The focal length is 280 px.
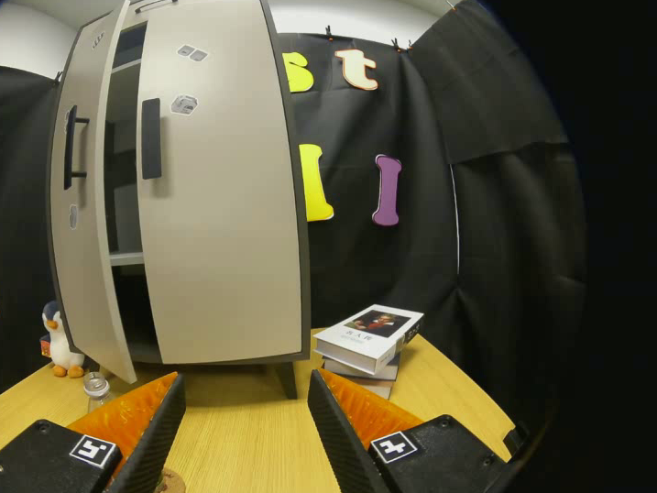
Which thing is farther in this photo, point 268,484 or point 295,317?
point 295,317

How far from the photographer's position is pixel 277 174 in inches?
14.18

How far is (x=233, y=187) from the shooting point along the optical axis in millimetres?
339

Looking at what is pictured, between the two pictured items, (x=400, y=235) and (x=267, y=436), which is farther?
(x=400, y=235)

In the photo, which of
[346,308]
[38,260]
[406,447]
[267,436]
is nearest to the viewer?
[406,447]

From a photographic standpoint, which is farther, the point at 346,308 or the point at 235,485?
the point at 346,308

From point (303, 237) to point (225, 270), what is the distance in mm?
116

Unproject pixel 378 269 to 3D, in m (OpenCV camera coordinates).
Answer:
(0.181, 0.086, 0.960)

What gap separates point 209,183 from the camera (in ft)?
1.075

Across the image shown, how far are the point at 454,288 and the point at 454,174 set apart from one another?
0.517m

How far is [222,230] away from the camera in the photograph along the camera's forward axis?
338 millimetres

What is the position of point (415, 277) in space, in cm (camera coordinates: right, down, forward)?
(34.1, 11.6, 100.9)

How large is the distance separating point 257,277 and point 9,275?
0.783 metres

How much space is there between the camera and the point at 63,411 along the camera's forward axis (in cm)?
23.2

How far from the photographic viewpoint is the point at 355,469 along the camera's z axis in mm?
64

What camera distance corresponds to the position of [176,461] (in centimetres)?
20.8

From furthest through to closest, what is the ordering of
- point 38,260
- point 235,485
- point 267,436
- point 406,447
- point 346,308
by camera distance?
point 346,308 → point 38,260 → point 267,436 → point 235,485 → point 406,447

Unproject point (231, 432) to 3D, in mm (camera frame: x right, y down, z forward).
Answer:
(-116, 302, 292)

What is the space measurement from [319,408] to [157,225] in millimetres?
314

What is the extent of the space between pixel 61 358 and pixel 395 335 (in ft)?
2.422

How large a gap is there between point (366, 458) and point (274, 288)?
1.039 feet

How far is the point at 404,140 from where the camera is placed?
3.134 feet

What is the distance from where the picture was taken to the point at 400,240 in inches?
38.41
